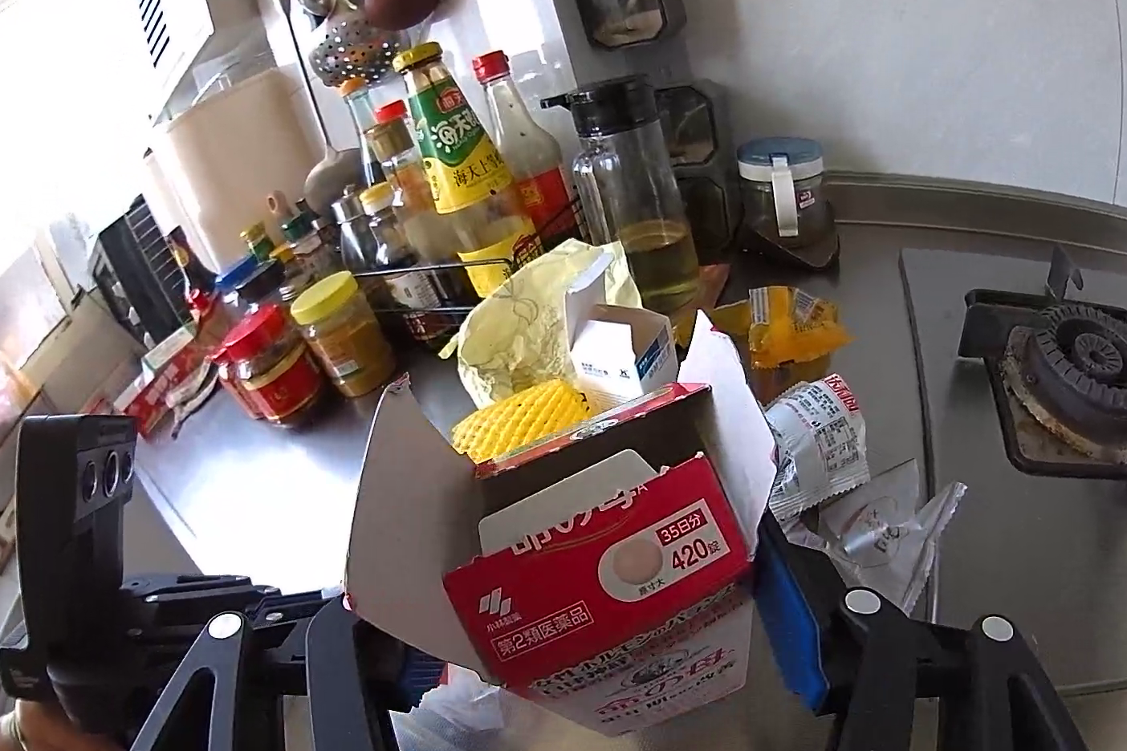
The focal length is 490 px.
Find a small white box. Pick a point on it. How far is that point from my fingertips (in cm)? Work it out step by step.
Where the fingertips would meet: at (611, 518), depth ~ 12.9 cm
Small white box: at (619, 349), depth ~ 26.8 cm
Forward = object depth - fingertip depth = 26.8 - 12.9 = 13.9 cm
Right of the fingertips ~ 0.5 cm
Down from the fingertips ~ -5.4 cm
Straight-line distance = sqrt(forward**2 + right**2 + down**2) = sqrt(13.9**2 + 0.5**2 + (-5.4)**2) = 14.9 cm
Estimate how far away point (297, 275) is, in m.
0.46
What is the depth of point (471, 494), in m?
0.11
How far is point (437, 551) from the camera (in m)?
0.09
